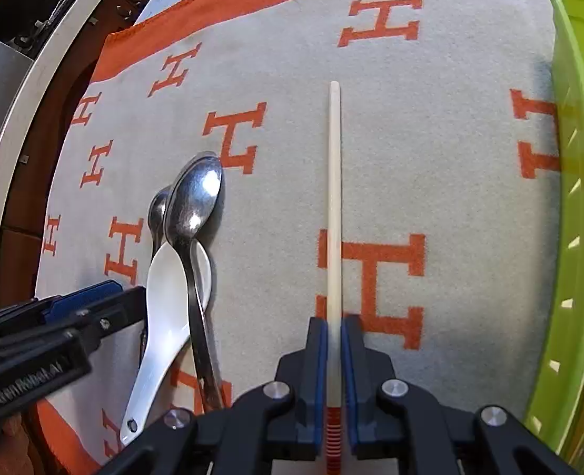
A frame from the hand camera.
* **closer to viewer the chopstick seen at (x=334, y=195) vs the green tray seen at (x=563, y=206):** the green tray
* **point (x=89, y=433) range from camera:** 0.194 metres
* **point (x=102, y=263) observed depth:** 0.211 metres
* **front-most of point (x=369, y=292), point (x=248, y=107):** point (x=369, y=292)
